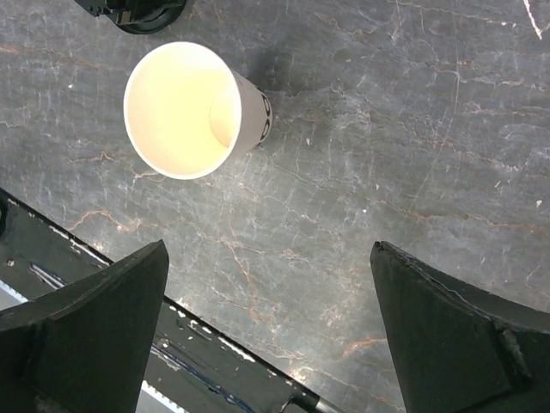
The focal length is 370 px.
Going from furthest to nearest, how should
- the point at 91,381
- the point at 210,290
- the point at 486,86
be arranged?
1. the point at 210,290
2. the point at 486,86
3. the point at 91,381

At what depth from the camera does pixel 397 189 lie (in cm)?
32.0

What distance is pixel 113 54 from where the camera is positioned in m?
0.375

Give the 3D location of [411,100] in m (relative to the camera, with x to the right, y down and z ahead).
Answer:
(0.111, -0.087, 0.303)

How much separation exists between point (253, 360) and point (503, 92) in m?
0.341

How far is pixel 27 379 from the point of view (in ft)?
0.208

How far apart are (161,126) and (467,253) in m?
0.269

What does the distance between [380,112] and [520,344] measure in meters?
0.275

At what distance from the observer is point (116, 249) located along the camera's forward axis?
423mm

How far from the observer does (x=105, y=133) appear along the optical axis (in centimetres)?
39.7

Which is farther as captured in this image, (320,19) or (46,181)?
(46,181)

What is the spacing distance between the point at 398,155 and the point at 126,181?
279 mm

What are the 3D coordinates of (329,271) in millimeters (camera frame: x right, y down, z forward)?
(52, 62, 352)

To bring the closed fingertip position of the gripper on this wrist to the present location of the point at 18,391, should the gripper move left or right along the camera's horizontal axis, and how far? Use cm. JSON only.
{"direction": "left", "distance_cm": 4.1}

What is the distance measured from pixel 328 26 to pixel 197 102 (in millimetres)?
128

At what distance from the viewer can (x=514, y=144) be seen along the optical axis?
0.287 meters

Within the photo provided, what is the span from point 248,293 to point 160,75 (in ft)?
0.742

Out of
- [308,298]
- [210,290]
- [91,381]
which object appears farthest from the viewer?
[210,290]

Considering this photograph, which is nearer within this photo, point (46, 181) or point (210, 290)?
point (210, 290)

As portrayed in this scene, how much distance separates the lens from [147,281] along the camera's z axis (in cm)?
12.3

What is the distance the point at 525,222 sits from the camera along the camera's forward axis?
0.296 m

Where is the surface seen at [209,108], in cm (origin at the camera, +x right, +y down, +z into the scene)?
(-6.1, -9.1, 34.8)

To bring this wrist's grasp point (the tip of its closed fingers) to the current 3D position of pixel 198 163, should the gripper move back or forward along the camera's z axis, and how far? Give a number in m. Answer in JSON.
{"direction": "forward", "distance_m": 0.126}

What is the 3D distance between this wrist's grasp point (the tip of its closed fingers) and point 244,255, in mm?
230

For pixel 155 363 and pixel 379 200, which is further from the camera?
pixel 155 363

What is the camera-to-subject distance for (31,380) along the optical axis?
0.212 ft

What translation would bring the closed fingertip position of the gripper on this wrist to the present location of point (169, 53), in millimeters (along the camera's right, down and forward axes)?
(-66, -117, 93)
